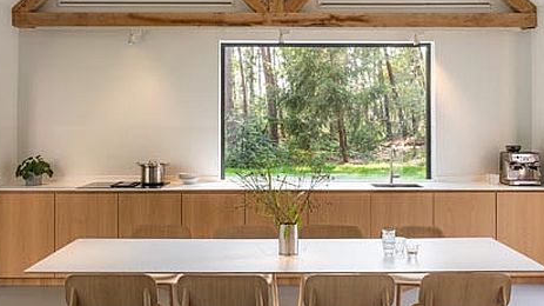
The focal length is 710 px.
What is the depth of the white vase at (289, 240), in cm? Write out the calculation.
Edge pixels: (288, 223), (288, 256)
Physical span ~ 19.9 cm
Span in the image = 256 - 223 = 33 px
Depth = focal length * physical span / span in the image = 710 * 19.9 / 33 = 428.2 cm
